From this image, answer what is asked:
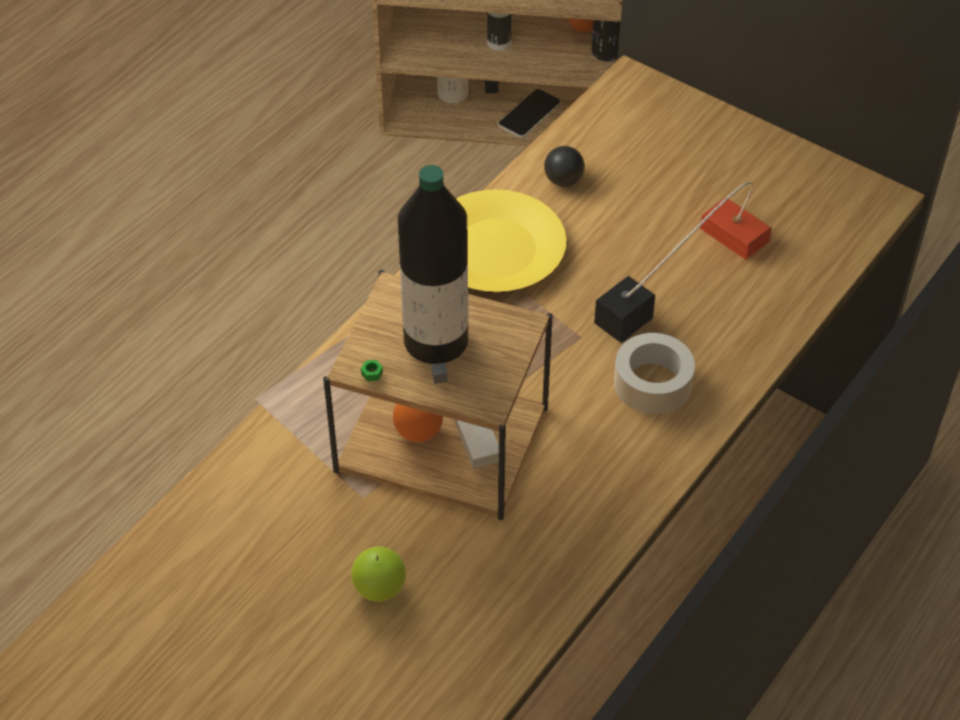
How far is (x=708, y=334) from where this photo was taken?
2620 millimetres

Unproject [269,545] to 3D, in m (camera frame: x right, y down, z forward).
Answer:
(-0.290, 0.255, 2.375)

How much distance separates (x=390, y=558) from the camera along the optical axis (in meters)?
2.285

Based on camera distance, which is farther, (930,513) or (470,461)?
(930,513)

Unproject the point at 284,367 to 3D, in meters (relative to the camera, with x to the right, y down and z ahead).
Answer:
(-0.385, 0.015, 3.400)

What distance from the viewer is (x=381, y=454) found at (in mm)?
2458

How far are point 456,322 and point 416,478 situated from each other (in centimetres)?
28.0

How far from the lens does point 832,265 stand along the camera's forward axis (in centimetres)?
271.1

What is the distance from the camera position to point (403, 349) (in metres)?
2.328

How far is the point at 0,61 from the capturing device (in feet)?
13.071

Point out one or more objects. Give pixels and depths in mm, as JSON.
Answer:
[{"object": "bottle", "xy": [434, 270], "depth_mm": 2170}]

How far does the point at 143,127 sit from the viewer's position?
384.2 centimetres

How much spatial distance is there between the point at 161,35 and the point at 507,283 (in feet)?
5.612

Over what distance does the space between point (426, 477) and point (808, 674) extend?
912mm

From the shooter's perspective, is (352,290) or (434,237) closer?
(434,237)

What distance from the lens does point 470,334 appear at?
2345mm

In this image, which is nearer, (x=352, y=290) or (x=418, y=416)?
(x=418, y=416)

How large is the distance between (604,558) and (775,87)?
935 millimetres
